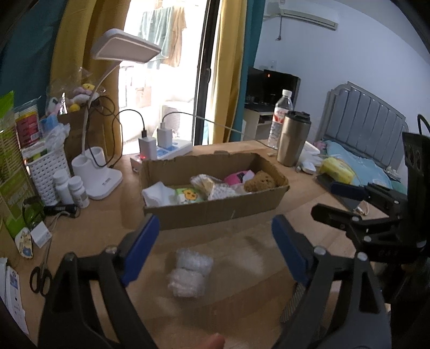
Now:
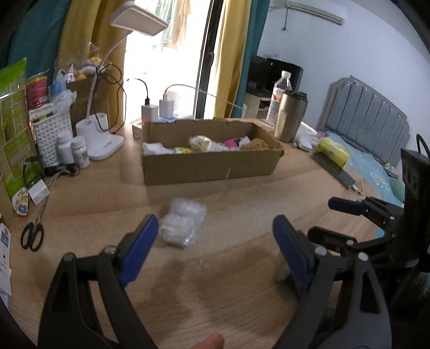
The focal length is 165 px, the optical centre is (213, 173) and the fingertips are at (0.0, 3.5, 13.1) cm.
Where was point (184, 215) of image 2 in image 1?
[192, 269]
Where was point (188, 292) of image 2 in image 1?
[199, 336]
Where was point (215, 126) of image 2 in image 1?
[217, 160]
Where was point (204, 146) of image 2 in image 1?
[207, 188]
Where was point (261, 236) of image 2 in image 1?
[268, 278]
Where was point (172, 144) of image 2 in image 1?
[173, 182]
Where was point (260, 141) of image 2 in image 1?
[265, 176]
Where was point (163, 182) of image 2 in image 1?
[167, 227]
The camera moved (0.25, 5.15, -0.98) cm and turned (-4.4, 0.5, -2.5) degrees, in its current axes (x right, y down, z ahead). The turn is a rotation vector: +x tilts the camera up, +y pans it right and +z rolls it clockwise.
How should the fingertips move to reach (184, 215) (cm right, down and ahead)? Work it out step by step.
Same point in image 1: (192, 269)
Lens distortion: too large to triangulate
Depth ≈ 19.2 cm
Right of the camera ≈ -3.5 cm
Down from the camera ≈ 5.0 cm
From the fingertips = (right, down, depth) - fingertips = (-3.5, 5.0, 19.2) - (0.0, 3.5, 13.1) = (-3.5, 1.5, 6.1) cm
Is that point where the fingertips would close? no
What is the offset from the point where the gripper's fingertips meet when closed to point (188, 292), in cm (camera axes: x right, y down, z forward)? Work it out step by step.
Same point in image 1: (199, 336)
Lens distortion: too large to triangulate
Depth ≈ 14.3 cm
Right of the camera ≈ -2.8 cm
Down from the camera ≈ 12.8 cm
From the fingertips = (right, down, depth) - fingertips = (-2.8, 12.8, 14.3) - (0.0, 3.5, 13.1) = (-2.8, 9.3, 1.2) cm
Is that point where the fingertips would close? no
